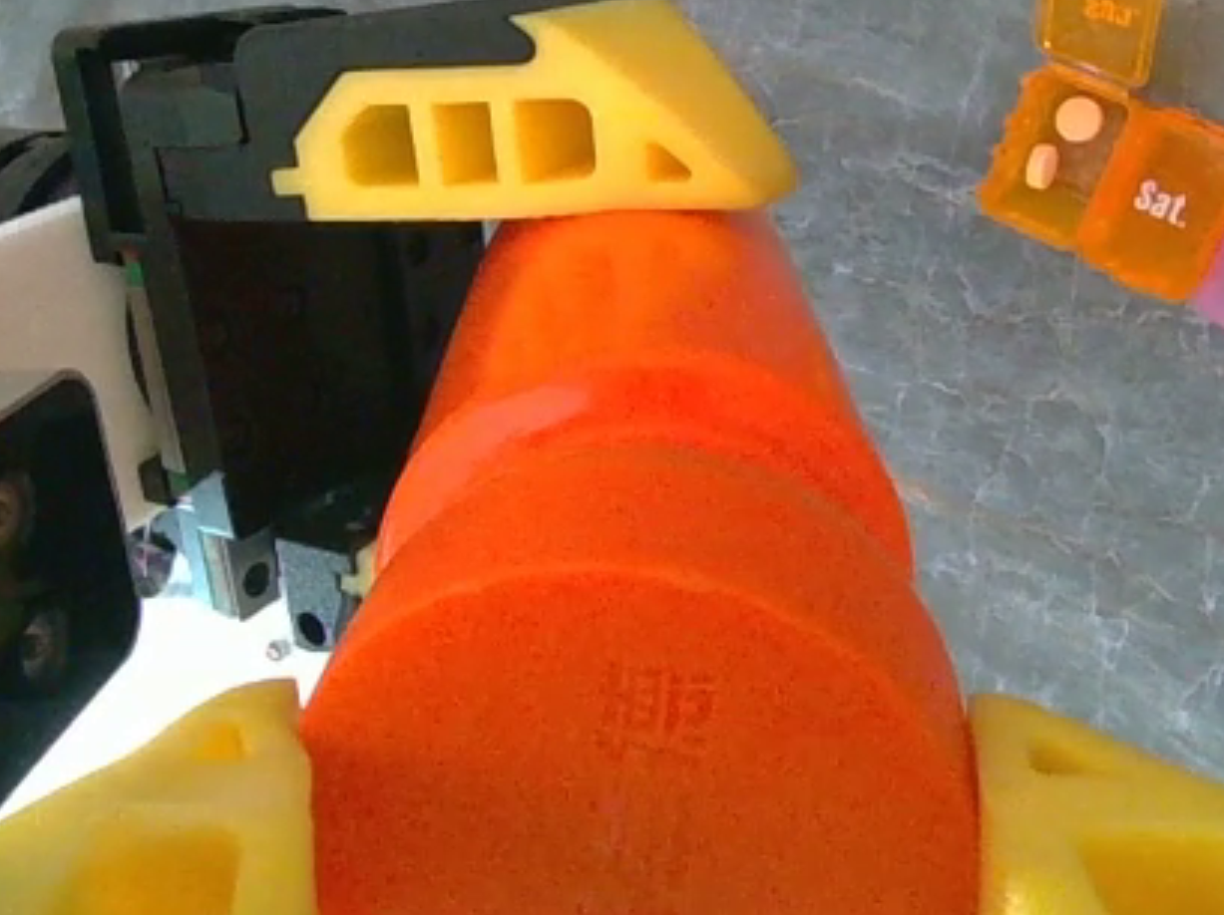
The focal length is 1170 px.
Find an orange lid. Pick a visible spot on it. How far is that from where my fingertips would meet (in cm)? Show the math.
Where the fingertips would meet: pixel (675, 764), depth ≈ 9.3 cm
Orange lid: pixel (647, 790), depth ≈ 7.5 cm
Ahead = object depth - fingertip depth = 7.5 - 9.3 = -1.8 cm
Right of the fingertips ≈ -0.2 cm
Down from the fingertips ≈ -0.5 cm
Straight-line distance = √(ahead² + right² + down²) = √((-1.8)² + (-0.2)² + (-0.5)²) = 1.9 cm
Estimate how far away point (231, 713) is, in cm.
8.2
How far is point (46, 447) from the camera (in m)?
0.14
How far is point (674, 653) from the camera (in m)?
0.07
